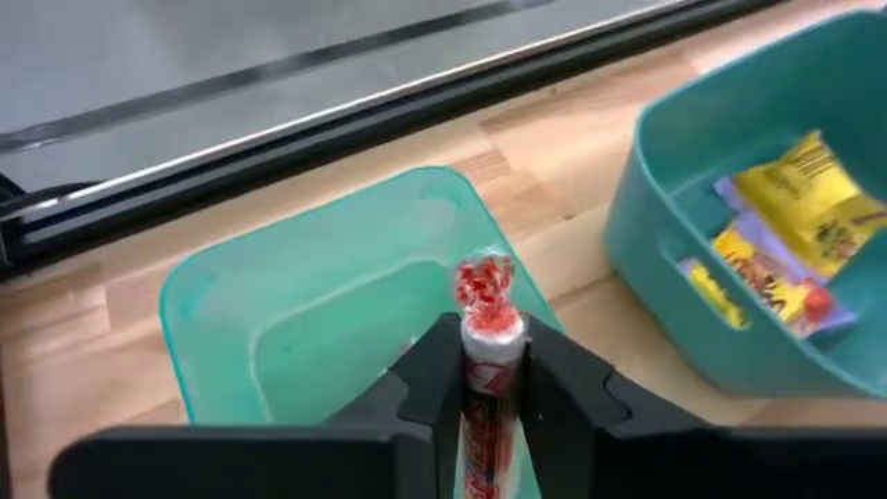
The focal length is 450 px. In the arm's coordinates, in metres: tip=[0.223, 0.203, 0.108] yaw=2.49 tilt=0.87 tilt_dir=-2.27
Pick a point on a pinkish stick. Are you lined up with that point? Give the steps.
Pinkish stick: at (484, 363)
Where the gripper would land if it went straight down: (489, 332)
Offset right in the picture: about -0.004 m
Offset up in the picture: about -0.014 m
Picture right, in the arm's axes = (cos(yaw), sin(yaw)) = (cos(2.49), sin(2.49)) = (-0.795, 0.606)
Picture up, in the arm's axes = (-sin(yaw), cos(yaw)) = (-0.606, -0.795)
Move = offset right * picture right + offset up * picture up = -0.004 * (-0.795, 0.606) + (-0.014) * (-0.606, -0.795) = (0.012, 0.009) m
Goal = tip + move = (0.223, 0.203) + (0.012, 0.009) = (0.235, 0.212) m
Distance to move = sqrt(0.012^2 + 0.009^2) = 0.015 m
Lined up (within 0.02 m)? 0.015 < 0.02, so yes
